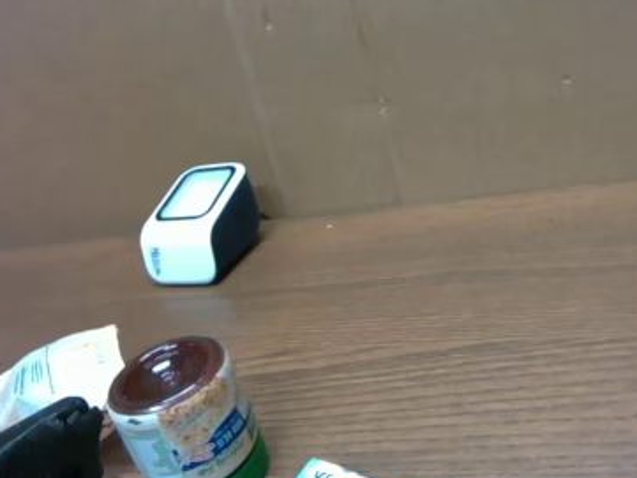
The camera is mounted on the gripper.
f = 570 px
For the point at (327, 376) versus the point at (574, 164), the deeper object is the point at (574, 164).
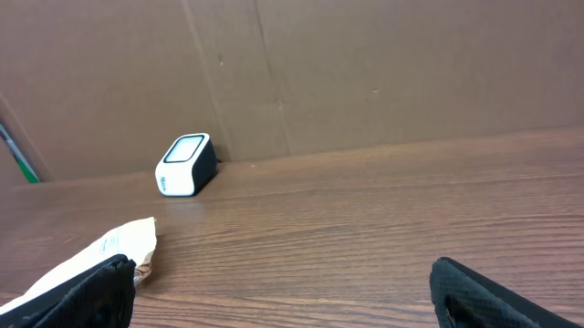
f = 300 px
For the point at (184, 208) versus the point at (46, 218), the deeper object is the point at (46, 218).
